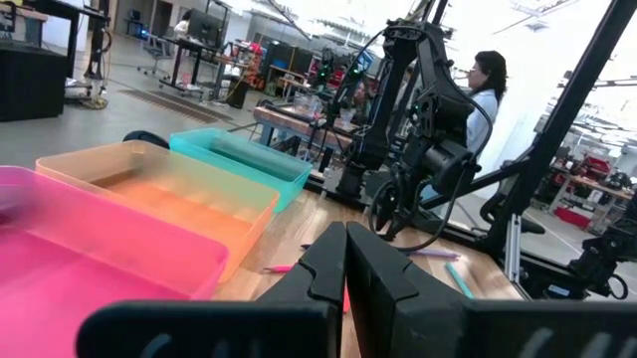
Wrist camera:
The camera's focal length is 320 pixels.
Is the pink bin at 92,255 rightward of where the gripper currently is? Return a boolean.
false
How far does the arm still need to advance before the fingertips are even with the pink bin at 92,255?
around 0.196 metres
